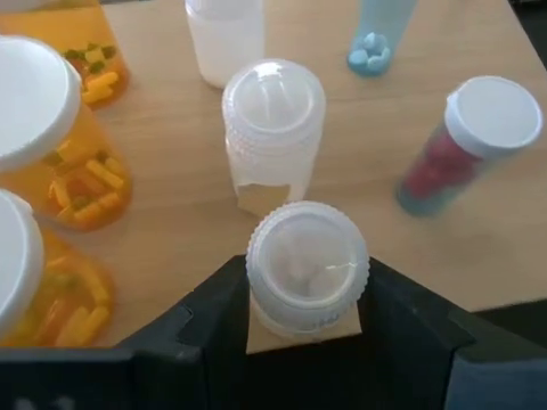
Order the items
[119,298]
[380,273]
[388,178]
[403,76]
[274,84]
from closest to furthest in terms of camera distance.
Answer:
1. [380,273]
2. [274,84]
3. [119,298]
4. [388,178]
5. [403,76]

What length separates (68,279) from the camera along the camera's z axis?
0.134m

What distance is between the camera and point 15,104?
10.2 centimetres

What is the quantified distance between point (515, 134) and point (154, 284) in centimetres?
13.7

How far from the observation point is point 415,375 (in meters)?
0.070

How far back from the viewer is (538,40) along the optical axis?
0.867ft

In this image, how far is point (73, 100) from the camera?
0.346 feet

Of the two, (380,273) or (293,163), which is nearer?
(380,273)

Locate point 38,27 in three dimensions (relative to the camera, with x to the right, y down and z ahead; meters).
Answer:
(-0.087, -0.066, 0.135)

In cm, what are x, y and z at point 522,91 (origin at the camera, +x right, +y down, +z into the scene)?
(7.7, -3.5, 11.5)

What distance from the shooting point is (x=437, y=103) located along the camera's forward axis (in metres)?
0.187

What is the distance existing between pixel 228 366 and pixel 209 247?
0.083 m

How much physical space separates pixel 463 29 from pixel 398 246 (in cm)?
13.7

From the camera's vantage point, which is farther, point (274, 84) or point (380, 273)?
point (274, 84)

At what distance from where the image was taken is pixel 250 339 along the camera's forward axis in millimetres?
144

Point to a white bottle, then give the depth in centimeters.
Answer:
(308, 256), 9.5 centimeters

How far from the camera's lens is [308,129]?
111mm

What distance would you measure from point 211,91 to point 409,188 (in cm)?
10.7
